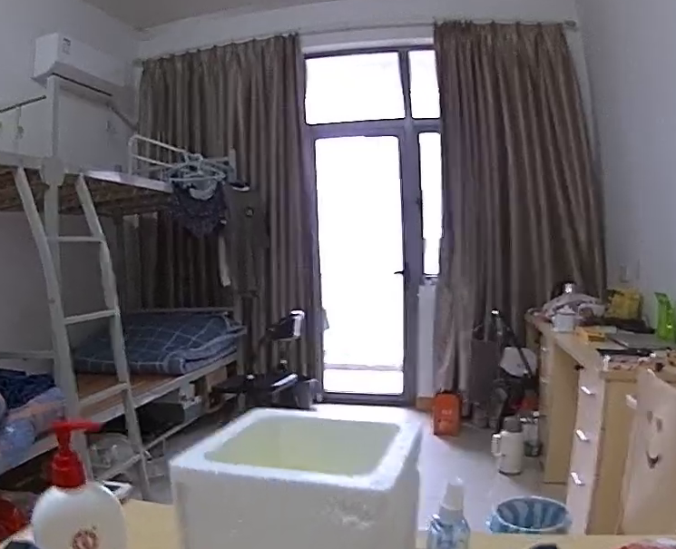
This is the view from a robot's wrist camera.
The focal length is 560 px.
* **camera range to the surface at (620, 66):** 2790 millimeters
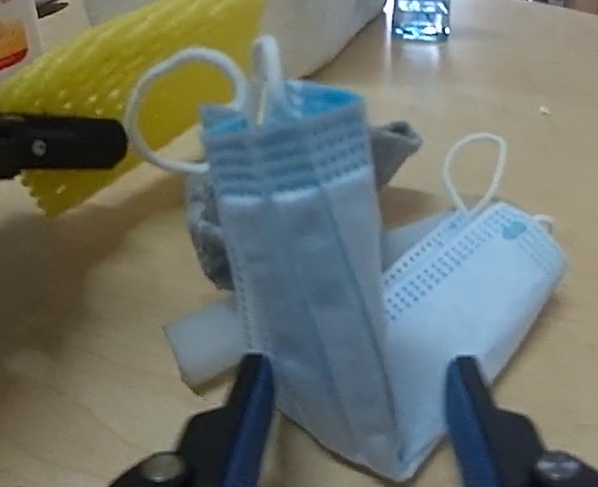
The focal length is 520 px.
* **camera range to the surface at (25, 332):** 163 millimeters
